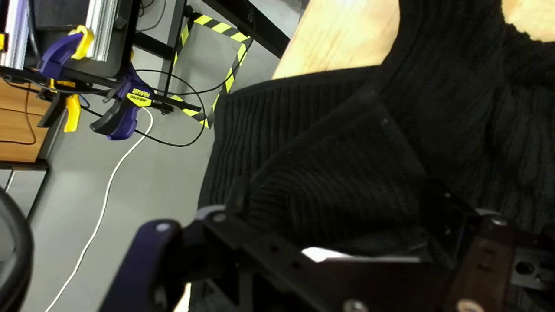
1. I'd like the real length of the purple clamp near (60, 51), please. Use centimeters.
Somewhere around 7 centimeters.
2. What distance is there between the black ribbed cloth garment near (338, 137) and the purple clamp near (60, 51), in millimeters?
That's roughly 445 millimeters.
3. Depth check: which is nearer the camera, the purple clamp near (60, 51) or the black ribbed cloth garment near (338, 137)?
The black ribbed cloth garment, by the look of it.
